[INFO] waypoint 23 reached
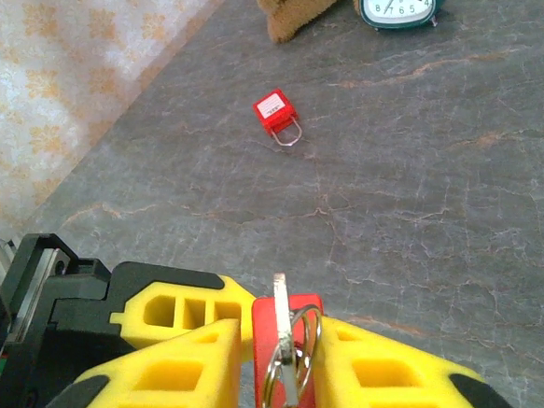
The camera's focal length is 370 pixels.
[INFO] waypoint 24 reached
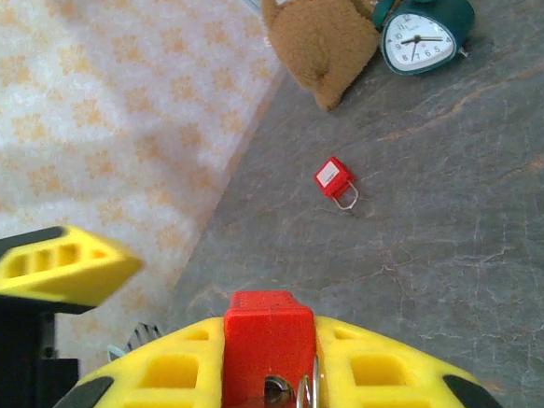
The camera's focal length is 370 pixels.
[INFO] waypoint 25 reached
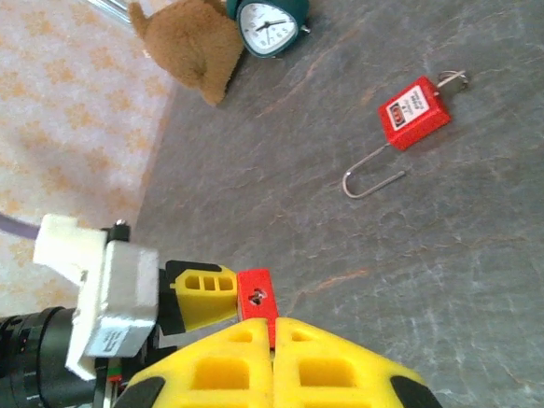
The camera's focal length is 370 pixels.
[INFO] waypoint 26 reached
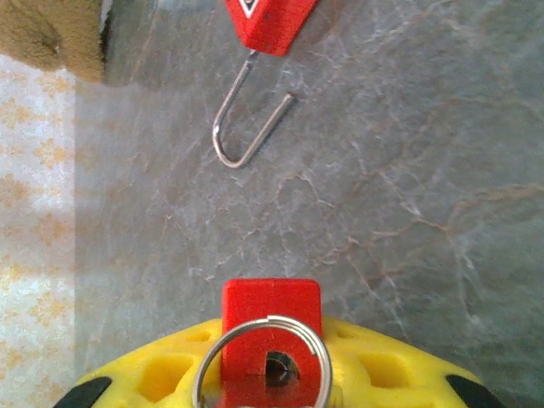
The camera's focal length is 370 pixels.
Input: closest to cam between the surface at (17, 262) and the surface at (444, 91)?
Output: Looks like the surface at (444, 91).
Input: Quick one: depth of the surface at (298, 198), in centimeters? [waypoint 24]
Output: That's 51.6 cm.
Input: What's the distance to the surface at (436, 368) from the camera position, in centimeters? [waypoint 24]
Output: 6.6 cm, roughly.
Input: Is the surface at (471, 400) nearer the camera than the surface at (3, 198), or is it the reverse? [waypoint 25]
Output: The surface at (471, 400), it seems.
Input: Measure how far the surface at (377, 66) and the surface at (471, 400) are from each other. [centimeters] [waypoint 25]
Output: I'd say 28.4 cm.
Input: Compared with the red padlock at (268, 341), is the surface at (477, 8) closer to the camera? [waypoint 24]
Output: No.
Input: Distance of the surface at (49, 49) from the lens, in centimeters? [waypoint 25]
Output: It's about 72.2 cm away.
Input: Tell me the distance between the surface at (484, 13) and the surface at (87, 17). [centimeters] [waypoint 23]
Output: Close to 58.7 cm.
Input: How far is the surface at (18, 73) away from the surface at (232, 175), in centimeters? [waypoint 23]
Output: My estimate is 41.9 cm.
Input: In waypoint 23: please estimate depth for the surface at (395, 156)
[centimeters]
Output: 32.7 cm or so.
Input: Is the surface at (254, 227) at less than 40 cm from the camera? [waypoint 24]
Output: No.
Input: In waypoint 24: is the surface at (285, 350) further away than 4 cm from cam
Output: Yes.
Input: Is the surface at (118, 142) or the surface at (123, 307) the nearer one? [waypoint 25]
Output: That's the surface at (123, 307).
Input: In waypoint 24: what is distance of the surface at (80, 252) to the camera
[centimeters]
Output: Looks like 17.0 cm.
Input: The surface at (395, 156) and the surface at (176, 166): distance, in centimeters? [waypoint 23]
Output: Looks like 27.5 cm.
